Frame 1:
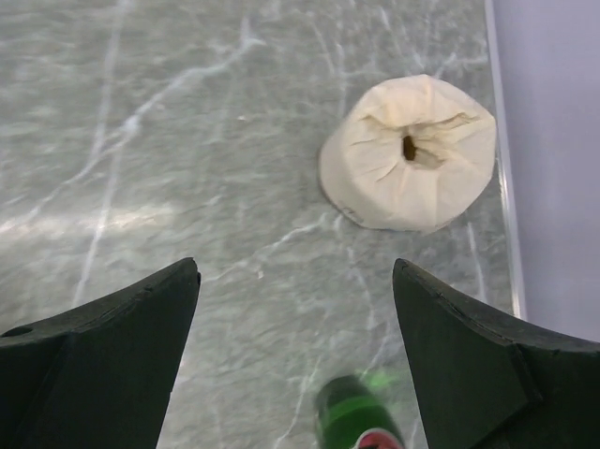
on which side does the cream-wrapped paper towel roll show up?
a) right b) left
a

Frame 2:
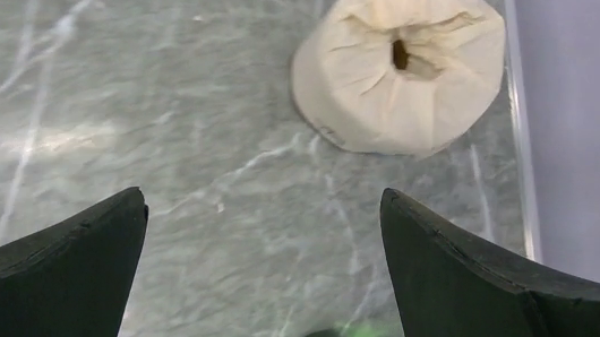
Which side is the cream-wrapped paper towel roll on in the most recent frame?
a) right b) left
a

